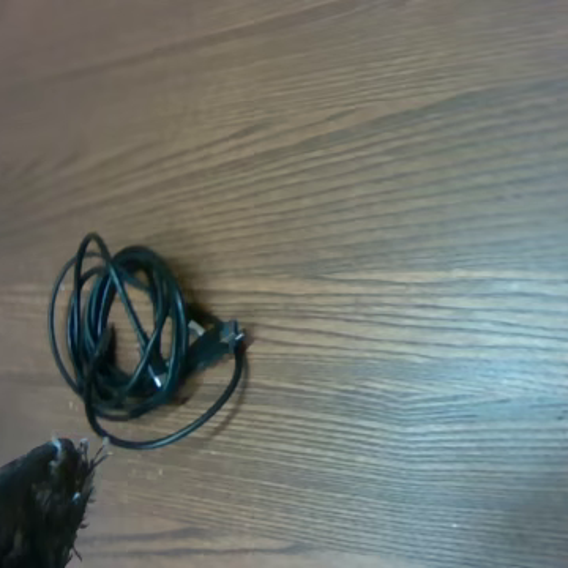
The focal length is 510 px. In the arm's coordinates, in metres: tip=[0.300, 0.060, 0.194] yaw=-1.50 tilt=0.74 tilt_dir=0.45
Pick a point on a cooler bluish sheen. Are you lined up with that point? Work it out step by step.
Cooler bluish sheen: at (483, 363)
Where the gripper would land if it went straight down: (470, 431)
Gap right in the picture ≈ 0.009 m
Gap up in the picture ≈ 0.037 m
Picture right, in the arm's axes = (cos(yaw), sin(yaw)) = (cos(-1.50), sin(-1.50)) = (0.071, -0.997)
Picture up, in the arm's axes = (-sin(yaw), cos(yaw)) = (0.997, 0.071)
Move = gap right × picture right + gap up × picture up = 0.009 × (0.071, -0.997) + 0.037 × (0.997, 0.071) = (0.038, -0.006) m
New position = tip + move = (0.300, 0.060) + (0.038, -0.006) = (0.338, 0.054) m
Length of the move = √(0.038² + (-0.006)²) = 0.038 m
Lined up (within 0.02 m)? 0.038 ≥ 0.02, so no
